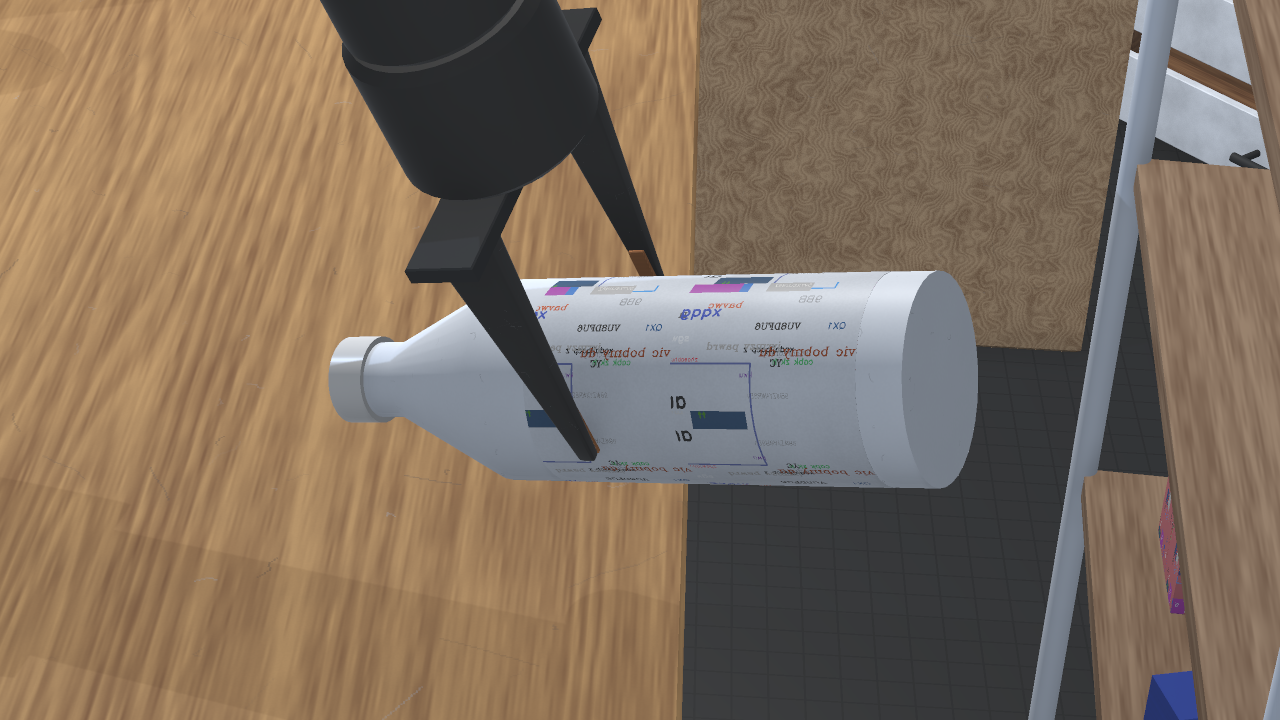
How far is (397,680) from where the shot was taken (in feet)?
2.918

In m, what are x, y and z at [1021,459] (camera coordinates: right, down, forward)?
(0.350, 0.091, 2.370)

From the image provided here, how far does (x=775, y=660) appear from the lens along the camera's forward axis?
6.903 ft

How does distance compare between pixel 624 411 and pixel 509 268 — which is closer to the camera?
pixel 509 268

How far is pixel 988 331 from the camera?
252.0 cm

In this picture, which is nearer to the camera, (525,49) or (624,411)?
(525,49)

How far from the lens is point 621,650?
35.79 inches

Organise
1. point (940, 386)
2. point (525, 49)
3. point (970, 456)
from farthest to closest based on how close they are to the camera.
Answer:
point (970, 456)
point (940, 386)
point (525, 49)

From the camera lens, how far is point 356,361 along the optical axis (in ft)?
2.907

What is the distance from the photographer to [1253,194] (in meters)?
1.702

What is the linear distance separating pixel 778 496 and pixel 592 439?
4.877ft

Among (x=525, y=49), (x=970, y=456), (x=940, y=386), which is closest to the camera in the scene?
(x=525, y=49)

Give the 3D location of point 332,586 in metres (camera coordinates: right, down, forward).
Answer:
(-0.111, 0.082, 0.932)

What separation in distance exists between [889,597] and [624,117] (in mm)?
1001

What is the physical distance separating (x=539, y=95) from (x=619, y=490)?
281 millimetres

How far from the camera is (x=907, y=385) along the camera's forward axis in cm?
77.8

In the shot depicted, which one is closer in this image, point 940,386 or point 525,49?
point 525,49

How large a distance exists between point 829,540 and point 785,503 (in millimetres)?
64

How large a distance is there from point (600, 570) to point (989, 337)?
161.9 centimetres

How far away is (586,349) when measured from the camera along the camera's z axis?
0.824 m

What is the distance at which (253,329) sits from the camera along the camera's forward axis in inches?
42.44

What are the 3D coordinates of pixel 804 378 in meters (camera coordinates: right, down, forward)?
(0.050, 0.006, 0.788)

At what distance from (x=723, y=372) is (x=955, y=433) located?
0.255ft
